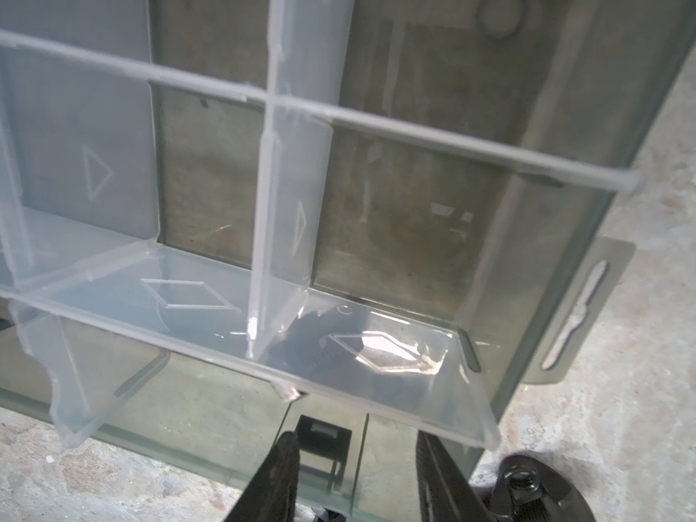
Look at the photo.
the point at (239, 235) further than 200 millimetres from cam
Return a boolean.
False
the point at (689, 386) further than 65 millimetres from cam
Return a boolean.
True
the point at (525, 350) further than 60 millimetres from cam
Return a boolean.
True
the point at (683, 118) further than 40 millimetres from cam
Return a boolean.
True
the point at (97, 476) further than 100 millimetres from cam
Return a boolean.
True
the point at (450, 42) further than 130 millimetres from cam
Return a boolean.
False
